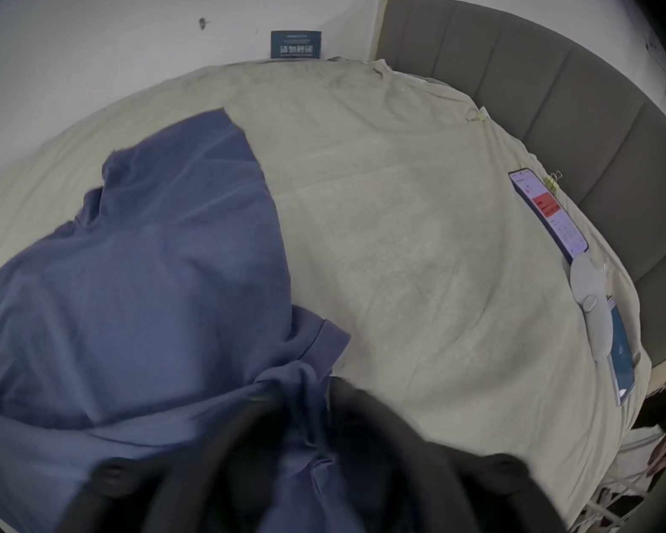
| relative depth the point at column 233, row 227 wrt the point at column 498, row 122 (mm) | -208 |
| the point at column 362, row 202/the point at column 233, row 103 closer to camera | point at column 362, row 202 |
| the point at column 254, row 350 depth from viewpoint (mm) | 124 |
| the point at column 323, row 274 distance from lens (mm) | 165 |
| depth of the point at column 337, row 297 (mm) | 158 |
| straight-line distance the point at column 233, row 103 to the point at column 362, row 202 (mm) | 297 |
